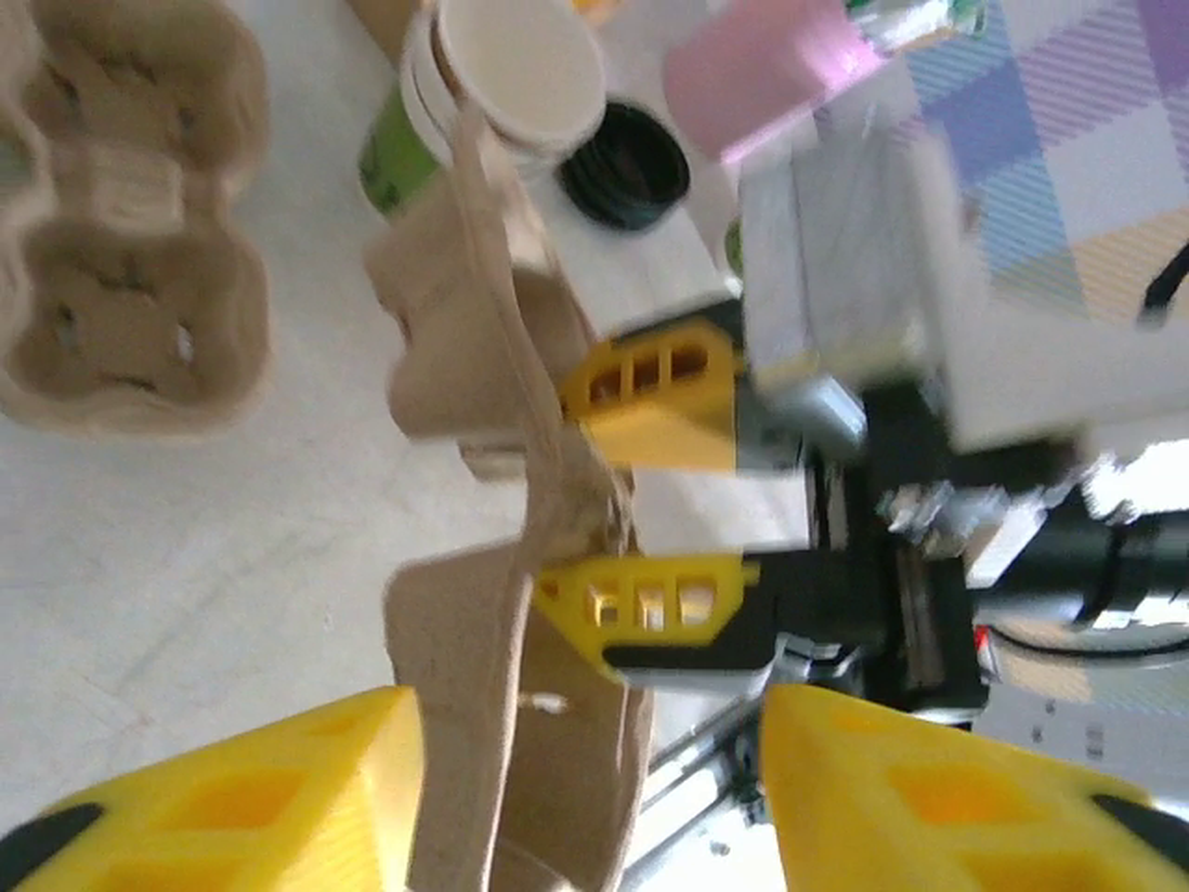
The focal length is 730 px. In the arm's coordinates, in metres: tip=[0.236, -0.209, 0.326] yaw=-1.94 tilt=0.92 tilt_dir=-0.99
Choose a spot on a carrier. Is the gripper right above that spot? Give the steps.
Carrier: pixel (539, 482)
Where the gripper would land: (176, 662)
Offset right in the image ≈ 0.029 m
Offset up in the image ≈ 0.044 m
Image right, in the arm's axes = (cos(yaw), sin(yaw)) = (cos(-1.94), sin(-1.94)) = (-0.361, -0.933)
Image up, in the arm's axes = (-sin(yaw), cos(yaw)) = (0.933, -0.361)
Move = offset right × image right + offset up × image up = 0.029 × (-0.361, -0.933) + 0.044 × (0.933, -0.361) = (0.031, -0.043) m
Goal = tip + move = (0.236, -0.209) + (0.031, -0.043) = (0.267, -0.252) m
Distance to move = √(0.031² + (-0.043)²) = 0.053 m
Lined up (within 0.02 m)? 0.053 ≥ 0.02, so no
